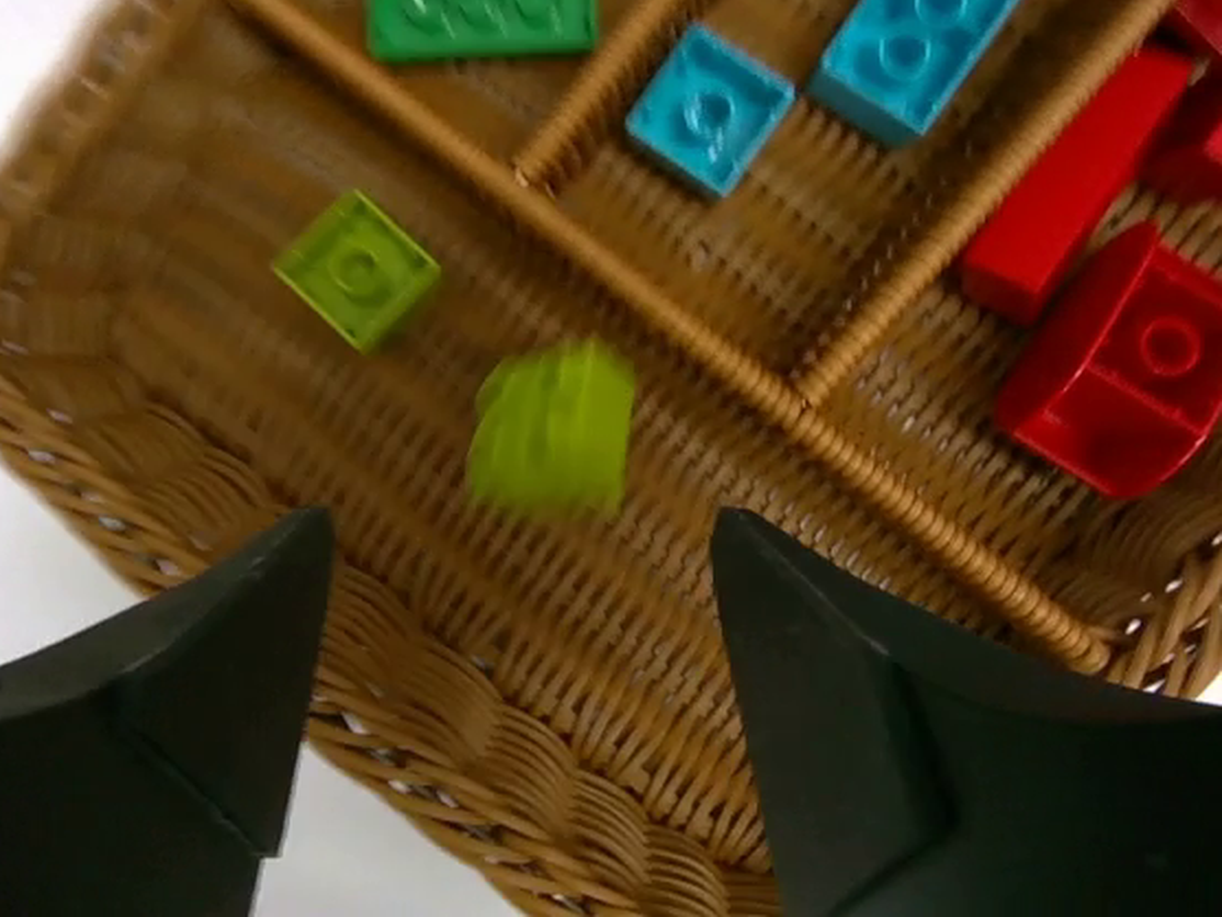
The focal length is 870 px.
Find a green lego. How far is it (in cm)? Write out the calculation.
Pixel: (356, 268)
Edges: (312, 227), (406, 315)
Apparent span = √((406 − 312)² + (315 − 227)²) = 129 px
True span ≈ 3.7 cm
Depth = focal length × true span / apparent span = 870 × 3.7 / 129 = 25.0 cm
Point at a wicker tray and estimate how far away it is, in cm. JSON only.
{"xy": [523, 685], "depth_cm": 25.3}
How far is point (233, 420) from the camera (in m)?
0.257
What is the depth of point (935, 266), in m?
0.197
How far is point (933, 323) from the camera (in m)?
0.240
